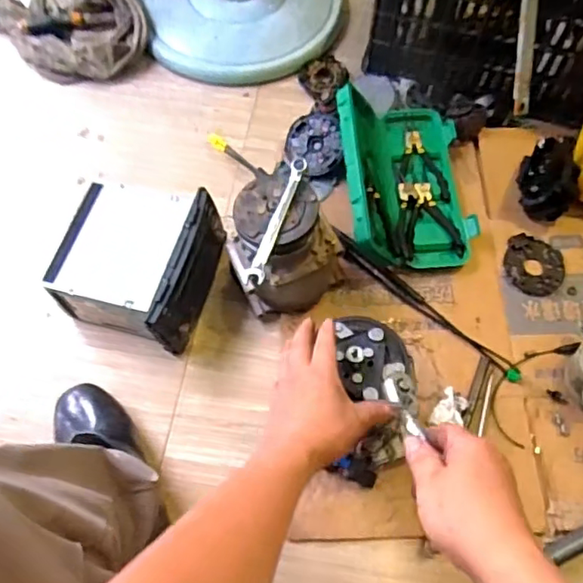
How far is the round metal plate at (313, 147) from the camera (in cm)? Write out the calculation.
Endpoints: (313, 109), (313, 178)
Real span ≈ 11.2 cm
Span in the image = 178 - 109 = 69 px
Focal length ≈ 590 px
Depth = focal length * real span / span in the image = 590 * 11.2 / 69 = 95.8 cm
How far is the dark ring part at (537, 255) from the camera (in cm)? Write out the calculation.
Endpoints: (531, 235), (531, 296)
Real span ≈ 9.2 cm
Span in the image = 296 - 235 = 61 px
Depth = focal length * real span / span in the image = 590 * 9.2 / 61 = 89.0 cm
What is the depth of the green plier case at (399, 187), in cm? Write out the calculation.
Endpoints: (347, 84), (463, 264)
Real span ≈ 33.1 cm
Span in the image = sqrt((463 - 347)^2 + (264 - 84)^2) = 214 px
Depth = focal length * real span / span in the image = 590 * 33.1 / 214 = 91.3 cm
